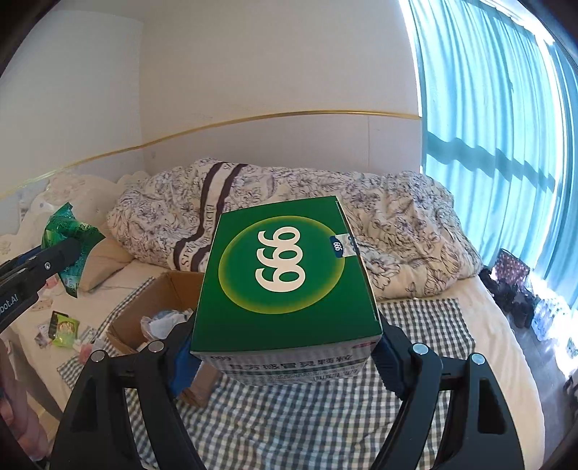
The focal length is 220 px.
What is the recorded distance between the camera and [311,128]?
1180 mm

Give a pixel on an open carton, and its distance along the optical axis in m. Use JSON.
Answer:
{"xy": [159, 293], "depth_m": 0.521}

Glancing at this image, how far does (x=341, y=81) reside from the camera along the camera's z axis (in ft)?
3.327

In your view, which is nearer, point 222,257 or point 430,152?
point 222,257

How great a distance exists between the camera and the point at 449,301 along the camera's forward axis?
49.4cm

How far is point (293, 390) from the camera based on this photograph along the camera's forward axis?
0.379 m

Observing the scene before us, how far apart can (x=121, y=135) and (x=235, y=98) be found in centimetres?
98.7

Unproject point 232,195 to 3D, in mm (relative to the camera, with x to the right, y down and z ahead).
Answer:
(-241, -201, 920)

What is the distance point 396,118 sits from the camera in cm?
103.2

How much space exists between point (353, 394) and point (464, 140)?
1.553 meters

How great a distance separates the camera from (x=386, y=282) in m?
0.562

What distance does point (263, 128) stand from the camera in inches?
48.82

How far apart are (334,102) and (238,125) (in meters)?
0.613

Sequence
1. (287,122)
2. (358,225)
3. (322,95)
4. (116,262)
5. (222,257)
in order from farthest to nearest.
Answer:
(287,122), (322,95), (116,262), (358,225), (222,257)

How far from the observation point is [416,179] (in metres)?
0.762

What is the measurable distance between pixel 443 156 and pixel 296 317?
1536mm

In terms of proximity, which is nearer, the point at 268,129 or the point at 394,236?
the point at 394,236

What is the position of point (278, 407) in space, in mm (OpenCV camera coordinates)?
(-20, 315, 343)

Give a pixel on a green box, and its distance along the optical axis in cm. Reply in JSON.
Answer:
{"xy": [285, 275], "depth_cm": 9.6}
